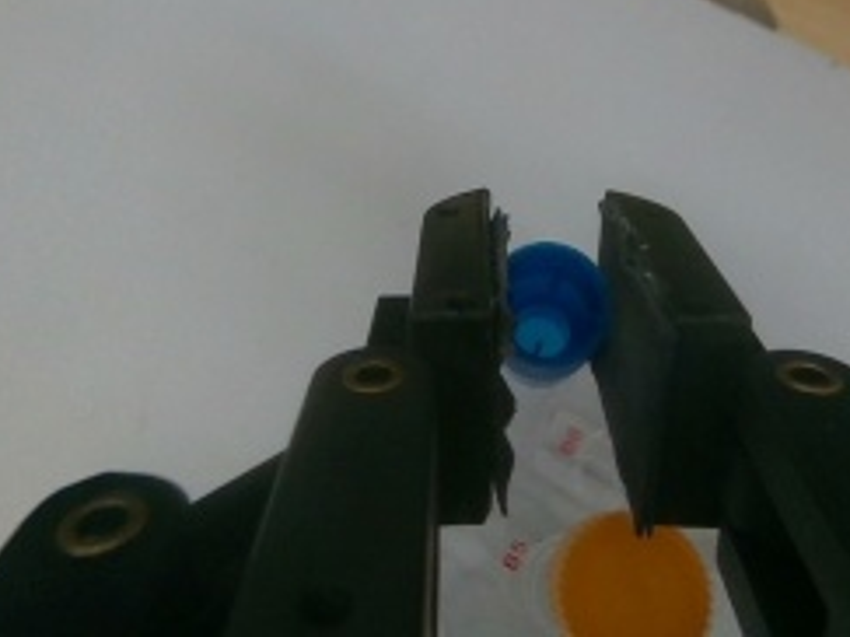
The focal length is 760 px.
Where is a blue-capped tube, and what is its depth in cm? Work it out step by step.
Location: (554, 313)
Edges: (556, 243), (556, 372)
Apparent size = 372 - 243 = 129 px
Physical size ≈ 1.5 cm
Distance from the camera = focal length × physical size / apparent size = 760 × 1.5 / 129 = 8.8 cm
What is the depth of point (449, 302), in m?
0.077
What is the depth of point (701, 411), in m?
0.075
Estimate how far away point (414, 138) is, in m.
0.269
